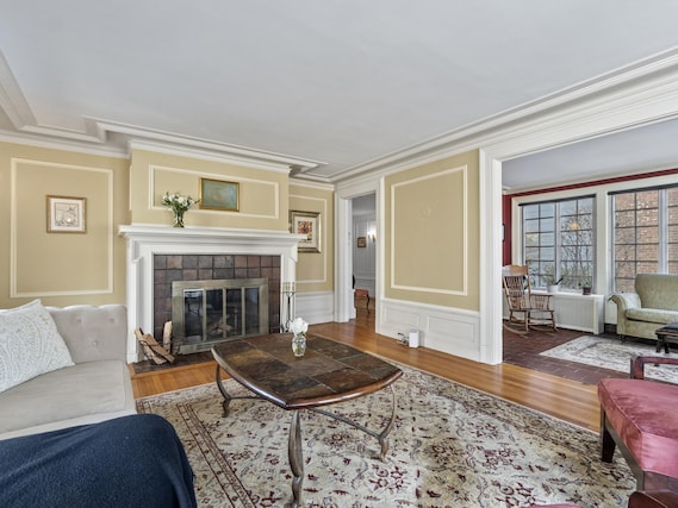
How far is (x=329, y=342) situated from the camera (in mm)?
2724

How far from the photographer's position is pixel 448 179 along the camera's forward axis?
14.2 feet

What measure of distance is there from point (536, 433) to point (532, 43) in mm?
2612

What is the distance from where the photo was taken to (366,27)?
2.17 m

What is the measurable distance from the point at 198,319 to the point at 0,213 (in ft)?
7.78

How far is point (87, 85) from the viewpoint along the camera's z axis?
2943 mm

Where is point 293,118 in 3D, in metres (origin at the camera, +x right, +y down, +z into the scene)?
(-0.46, -1.39, 3.59)

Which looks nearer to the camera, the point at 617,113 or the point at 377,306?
the point at 617,113

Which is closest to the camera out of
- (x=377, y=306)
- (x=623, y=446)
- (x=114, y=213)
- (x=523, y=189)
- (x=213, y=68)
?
(x=623, y=446)

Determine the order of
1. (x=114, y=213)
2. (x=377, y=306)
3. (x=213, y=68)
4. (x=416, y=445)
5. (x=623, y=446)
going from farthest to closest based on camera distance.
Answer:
(x=377, y=306) > (x=114, y=213) > (x=213, y=68) > (x=416, y=445) > (x=623, y=446)

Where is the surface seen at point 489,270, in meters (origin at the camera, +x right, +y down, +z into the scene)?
(1.69, 0.19, 3.86)

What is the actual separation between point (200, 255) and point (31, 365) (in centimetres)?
248

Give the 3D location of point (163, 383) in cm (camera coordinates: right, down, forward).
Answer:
(-164, 122, 335)

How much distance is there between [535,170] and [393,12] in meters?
4.38

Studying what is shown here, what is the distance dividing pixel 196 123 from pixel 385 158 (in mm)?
2451

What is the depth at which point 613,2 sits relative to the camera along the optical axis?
1.90 meters

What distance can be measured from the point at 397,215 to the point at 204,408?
347 cm

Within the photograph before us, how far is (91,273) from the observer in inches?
174

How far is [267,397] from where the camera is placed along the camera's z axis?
1.77 metres

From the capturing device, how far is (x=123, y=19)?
214 cm

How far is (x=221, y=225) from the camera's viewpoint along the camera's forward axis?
4.67 meters

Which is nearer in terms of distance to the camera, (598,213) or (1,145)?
(1,145)
